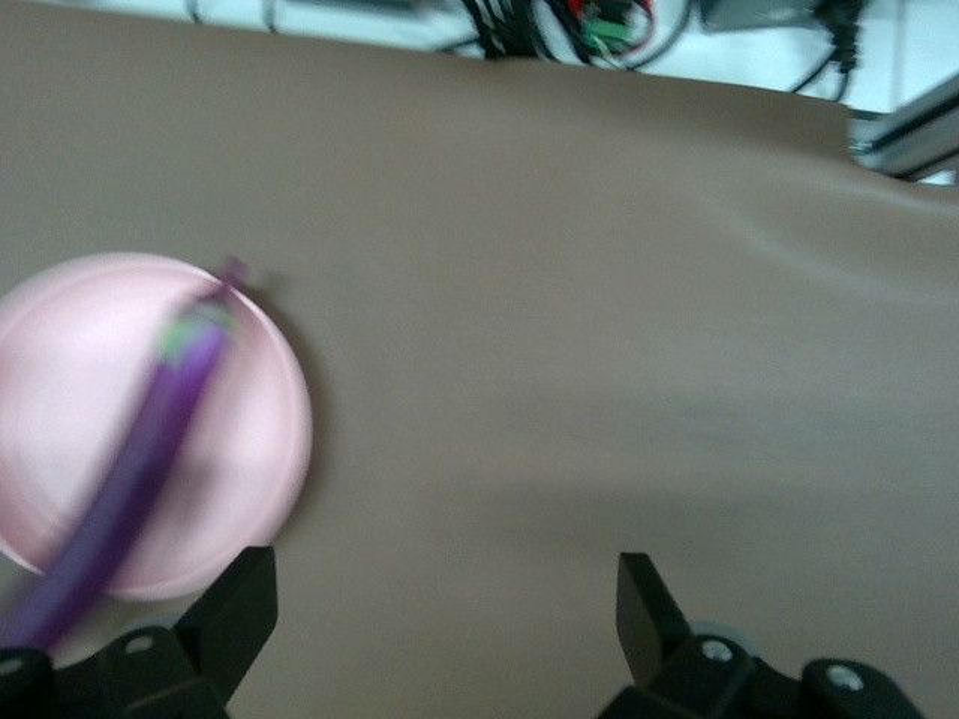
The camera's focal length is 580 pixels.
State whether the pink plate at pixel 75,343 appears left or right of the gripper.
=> Left
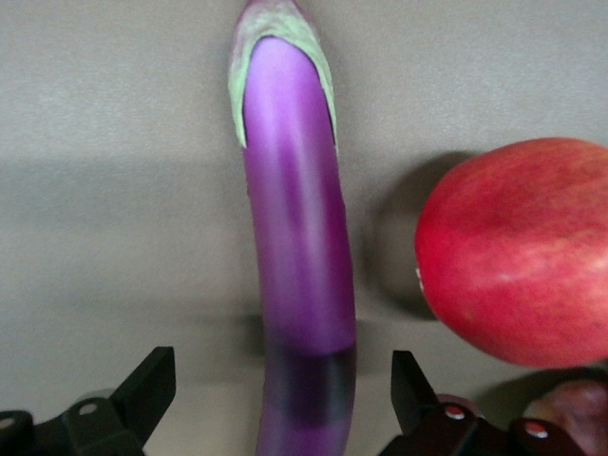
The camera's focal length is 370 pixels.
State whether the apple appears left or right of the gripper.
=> Right
